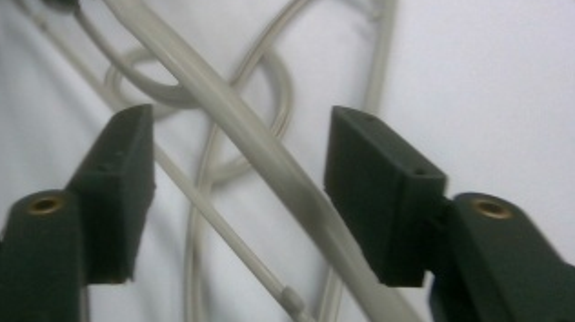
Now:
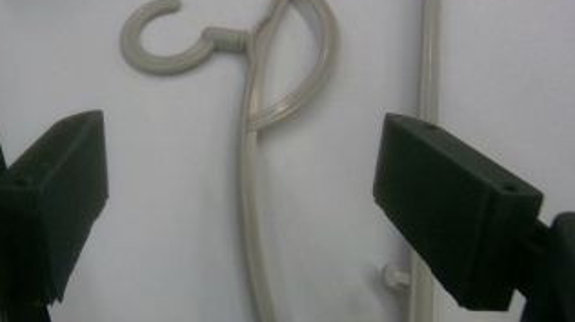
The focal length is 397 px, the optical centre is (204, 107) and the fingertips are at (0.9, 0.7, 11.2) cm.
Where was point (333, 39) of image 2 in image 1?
[290, 102]
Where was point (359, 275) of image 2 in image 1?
[276, 317]
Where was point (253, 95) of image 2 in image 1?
[214, 151]
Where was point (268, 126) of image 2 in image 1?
[223, 180]
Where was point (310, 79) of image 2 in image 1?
[268, 134]
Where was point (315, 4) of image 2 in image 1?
[277, 71]
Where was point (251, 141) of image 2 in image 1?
[206, 191]
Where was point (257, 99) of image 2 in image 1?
[216, 155]
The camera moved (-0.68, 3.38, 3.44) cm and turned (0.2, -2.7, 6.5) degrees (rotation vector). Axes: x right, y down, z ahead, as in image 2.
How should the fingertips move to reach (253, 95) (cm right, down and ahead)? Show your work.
Same point in image 1: (214, 151)
Lens distortion: small
Without the rotation = (214, 151) rotated by (-0.2, 2.7, -6.5) degrees = (238, 150)
Shift in y = 150 - 95 = 55 px
Pixels from centre = 150 - 107 = 43 px
Depth = (focal length * move down - pixels from centre * move ahead) / shift = (397 * 3.38 - 43 * 3.44) / 55 = (1341.86 - 147.92) / 55 = 1193.94 / 55 = 21.7 cm
Right of the camera = (x - centre x) * depth / focal length = (253 - 204) * 21.7 / 397 = 2.7 cm
Down from the camera = (y - centre y) * depth / focal length = (95 - 107) * 21.7 / 397 = -0.7 cm
Offset = (right, down, depth) - fingertips = (2.7, -0.7, 21.7) - (0.9, 0.7, 11.2) = (1.8, -1.4, 10.5) cm
Between the fingers? no
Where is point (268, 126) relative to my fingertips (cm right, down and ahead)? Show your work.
Same point in image 1: (223, 180)
Lens distortion: small
Without the rotation = (223, 180) rotated by (-0.2, 2.7, -6.5) degrees = (250, 178)
Shift in y = 178 - 126 = 52 px
Pixels from centre = 178 - 107 = 71 px
Depth = (focal length * move down - pixels from centre * move ahead) / shift = (397 * 3.38 - 71 * 3.44) / 52 = (1341.86 - 244.24) / 52 = 1097.62 / 52 = 21.1 cm
Right of the camera = (x - centre x) * depth / focal length = (268 - 204) * 21.1 / 397 = 3.4 cm
Down from the camera = (y - centre y) * depth / focal length = (126 - 107) * 21.1 / 397 = 1.0 cm
Offset = (right, down, depth) - fingertips = (3.4, 1.0, 21.1) - (0.9, 0.7, 11.2) = (2.5, 0.3, 9.9) cm
Between the fingers? no
